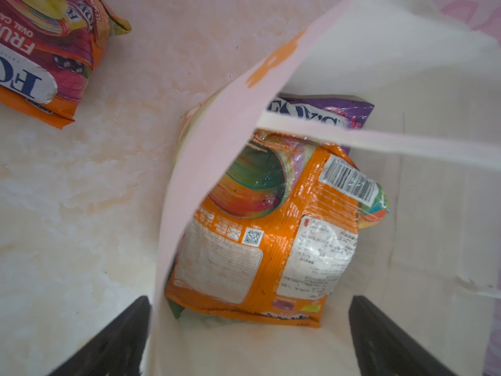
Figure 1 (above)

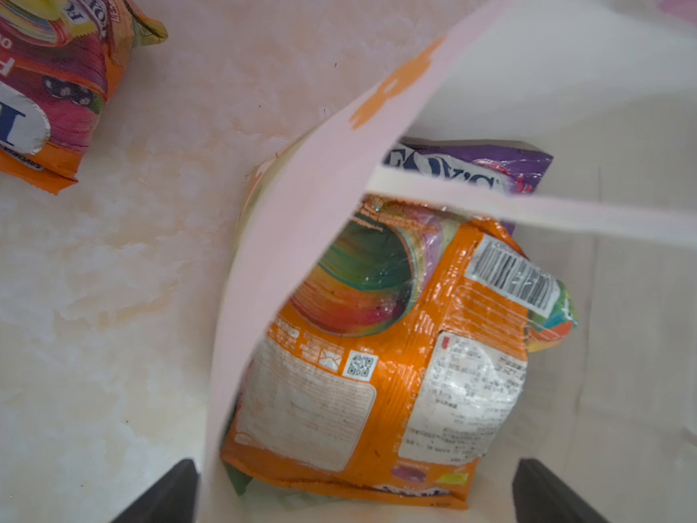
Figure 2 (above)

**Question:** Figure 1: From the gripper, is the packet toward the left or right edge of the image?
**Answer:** left

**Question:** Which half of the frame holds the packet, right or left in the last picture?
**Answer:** left

